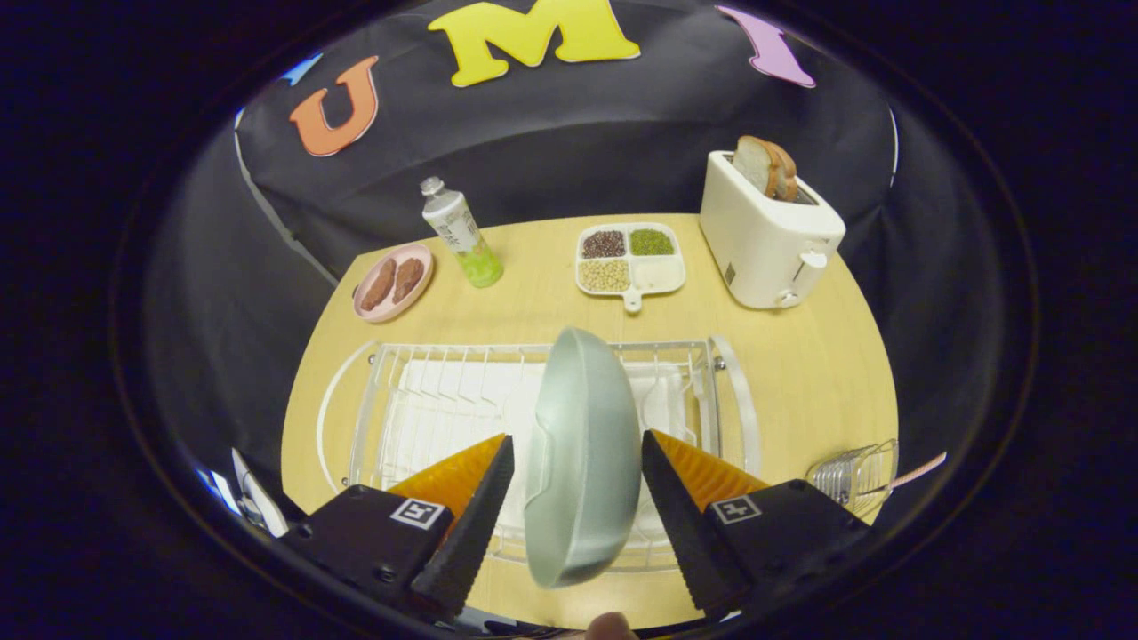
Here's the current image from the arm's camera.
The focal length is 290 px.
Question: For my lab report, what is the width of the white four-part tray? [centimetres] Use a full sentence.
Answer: The estimated width of the white four-part tray is 17.3cm.

